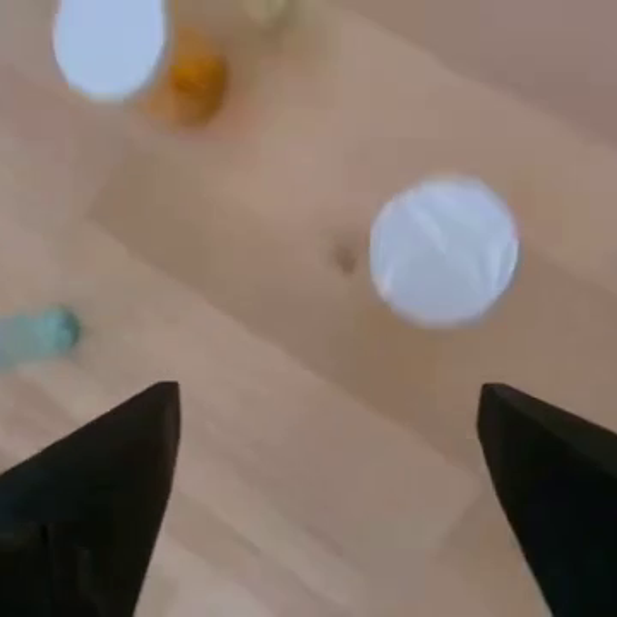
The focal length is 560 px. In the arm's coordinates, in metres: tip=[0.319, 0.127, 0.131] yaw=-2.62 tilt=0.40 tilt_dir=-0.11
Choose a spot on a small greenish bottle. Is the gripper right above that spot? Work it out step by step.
Small greenish bottle: pixel (11, 340)
Spot straight below the gripper: (410, 310)
Offset right in the image ~ -0.165 m
Offset up in the image ~ -0.014 m
Image right, in the arm's axes = (cos(yaw), sin(yaw)) = (cos(-2.62), sin(-2.62)) = (-0.867, -0.498)
Image up, in the arm's axes = (-sin(yaw), cos(yaw)) = (0.498, -0.867)
Move = offset right * image right + offset up * image up = -0.165 * (-0.867, -0.498) + (-0.014) * (0.498, -0.867) = (0.136, 0.094) m
Goal = tip + move = (0.319, 0.127) + (0.136, 0.094) = (0.455, 0.221) m
Length of the move = sqrt(0.136**2 + 0.094**2) = 0.165 m
Lined up (within 0.02 m)? 0.165 >= 0.02, so no
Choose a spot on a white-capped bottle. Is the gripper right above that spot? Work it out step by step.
White-capped bottle: pixel (443, 252)
Spot straight below the gripper: (410, 310)
Offset right in the image ~ 0.015 m
Offset up in the image ~ 0.027 m
Image right, in the arm's axes = (cos(yaw), sin(yaw)) = (cos(-2.62), sin(-2.62)) = (-0.867, -0.498)
Image up, in the arm's axes = (-sin(yaw), cos(yaw)) = (0.498, -0.867)
Move = offset right * image right + offset up * image up = 0.015 * (-0.867, -0.498) + 0.027 * (0.498, -0.867) = (0.000, -0.031) m
Goal = tip + move = (0.319, 0.127) + (0.000, -0.031) = (0.319, 0.096) m
Length of the move = sqrt(0.000**2 + (-0.031)**2) = 0.031 m
Lined up (within 0.02 m)? 0.031 >= 0.02, so no
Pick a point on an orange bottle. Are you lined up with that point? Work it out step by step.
Orange bottle: pixel (143, 55)
Spot straight below the gripper: (410, 310)
Offset right in the image ~ -0.085 m
Offset up in the image ~ 0.093 m
Image right, in the arm's axes = (cos(yaw), sin(yaw)) = (cos(-2.62), sin(-2.62)) = (-0.867, -0.498)
Image up, in the arm's axes = (-sin(yaw), cos(yaw)) = (0.498, -0.867)
Move = offset right * image right + offset up * image up = -0.085 * (-0.867, -0.498) + 0.093 * (0.498, -0.867) = (0.120, -0.038) m
Goal = tip + move = (0.319, 0.127) + (0.120, -0.038) = (0.439, 0.089) m
Length of the move = sqrt(0.120**2 + (-0.038)**2) = 0.126 m
Lined up (within 0.02 m)? 0.126 >= 0.02, so no
